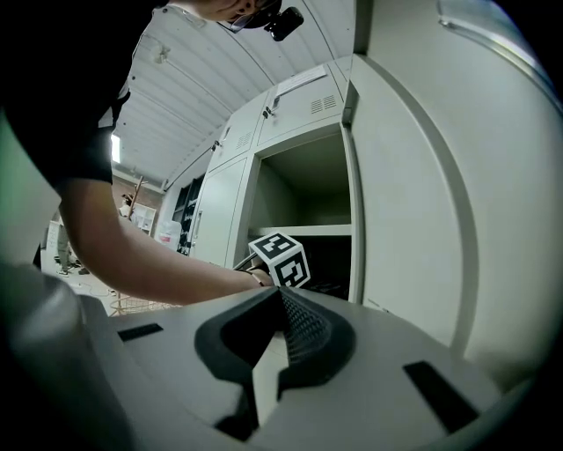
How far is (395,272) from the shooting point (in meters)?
0.089

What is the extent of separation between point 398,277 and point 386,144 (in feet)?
0.399

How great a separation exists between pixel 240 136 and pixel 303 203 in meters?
0.434

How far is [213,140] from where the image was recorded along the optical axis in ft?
6.337

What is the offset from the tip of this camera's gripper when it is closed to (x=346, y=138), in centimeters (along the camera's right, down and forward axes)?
(12.5, -21.0, 10.0)

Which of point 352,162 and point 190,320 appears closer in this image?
point 190,320

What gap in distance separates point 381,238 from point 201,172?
3.373 m

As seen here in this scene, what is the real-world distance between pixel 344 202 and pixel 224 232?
0.523 meters

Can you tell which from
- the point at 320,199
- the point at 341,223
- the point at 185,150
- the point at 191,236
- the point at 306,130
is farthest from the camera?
the point at 185,150

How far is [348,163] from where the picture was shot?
197mm

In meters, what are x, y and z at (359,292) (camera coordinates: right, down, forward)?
(0.104, 0.092, 0.153)

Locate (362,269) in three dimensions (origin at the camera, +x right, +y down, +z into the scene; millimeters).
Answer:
(110, 63, 160)

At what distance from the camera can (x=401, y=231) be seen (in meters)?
0.086

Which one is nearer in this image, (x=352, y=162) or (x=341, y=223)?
(x=352, y=162)

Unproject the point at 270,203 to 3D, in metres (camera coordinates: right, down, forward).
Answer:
(-0.038, -0.069, 0.437)

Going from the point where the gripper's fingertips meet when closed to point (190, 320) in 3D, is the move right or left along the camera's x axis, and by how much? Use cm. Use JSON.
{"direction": "left", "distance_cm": 3.6}

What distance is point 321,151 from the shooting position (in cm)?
32.3

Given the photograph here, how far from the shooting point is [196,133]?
1.885 meters

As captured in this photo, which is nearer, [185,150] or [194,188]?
[185,150]

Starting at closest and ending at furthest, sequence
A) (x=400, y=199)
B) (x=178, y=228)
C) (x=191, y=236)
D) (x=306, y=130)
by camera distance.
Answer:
(x=400, y=199) < (x=306, y=130) < (x=191, y=236) < (x=178, y=228)

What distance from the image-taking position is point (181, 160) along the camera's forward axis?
2.575 m

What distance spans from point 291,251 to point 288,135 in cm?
28.2

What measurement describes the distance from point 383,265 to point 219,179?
0.503 meters

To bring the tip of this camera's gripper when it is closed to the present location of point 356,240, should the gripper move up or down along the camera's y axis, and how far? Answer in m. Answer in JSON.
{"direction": "up", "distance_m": 0.031}

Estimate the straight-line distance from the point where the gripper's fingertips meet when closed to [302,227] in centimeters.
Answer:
18.8

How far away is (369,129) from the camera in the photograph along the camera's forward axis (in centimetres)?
13.4

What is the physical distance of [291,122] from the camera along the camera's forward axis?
0.307 m
